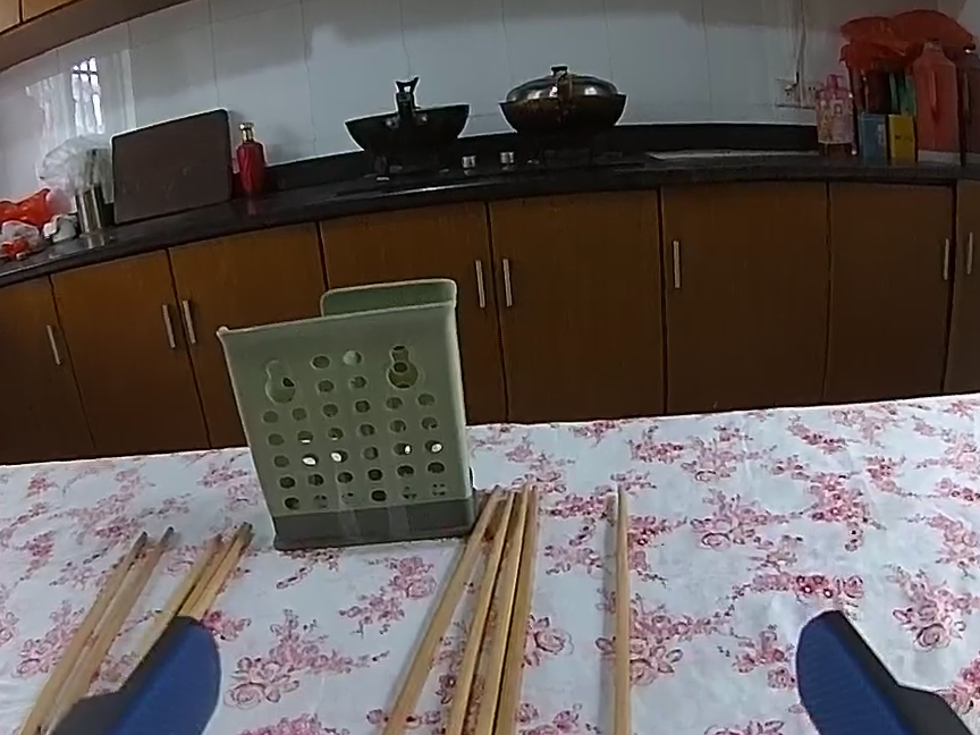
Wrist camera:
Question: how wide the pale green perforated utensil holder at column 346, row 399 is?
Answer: The pale green perforated utensil holder at column 346, row 399: about 12.8 centimeters.

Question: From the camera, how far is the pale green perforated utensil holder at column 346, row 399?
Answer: 37.8 centimeters, roughly.

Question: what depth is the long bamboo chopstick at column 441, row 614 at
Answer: 34.2 centimeters from the camera.

